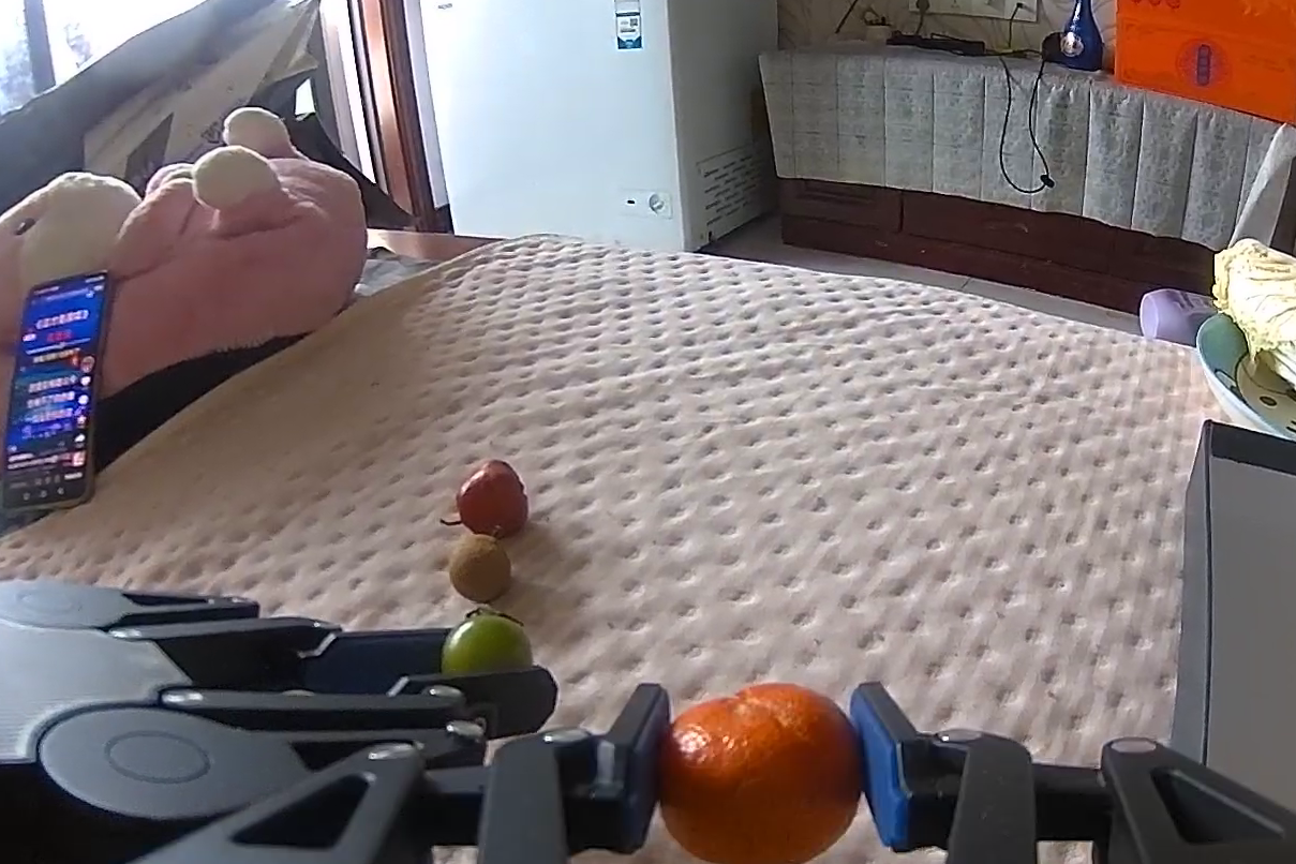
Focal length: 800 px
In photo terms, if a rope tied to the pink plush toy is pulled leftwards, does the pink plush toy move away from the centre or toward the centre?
away from the centre
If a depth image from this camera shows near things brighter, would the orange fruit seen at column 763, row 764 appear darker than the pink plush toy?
no
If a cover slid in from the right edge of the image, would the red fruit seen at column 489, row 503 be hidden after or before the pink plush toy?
before
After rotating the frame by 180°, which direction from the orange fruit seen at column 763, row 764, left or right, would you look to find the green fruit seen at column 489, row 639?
right
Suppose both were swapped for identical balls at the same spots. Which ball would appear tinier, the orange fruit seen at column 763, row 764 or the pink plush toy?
the pink plush toy
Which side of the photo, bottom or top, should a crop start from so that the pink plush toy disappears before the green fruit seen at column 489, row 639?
top
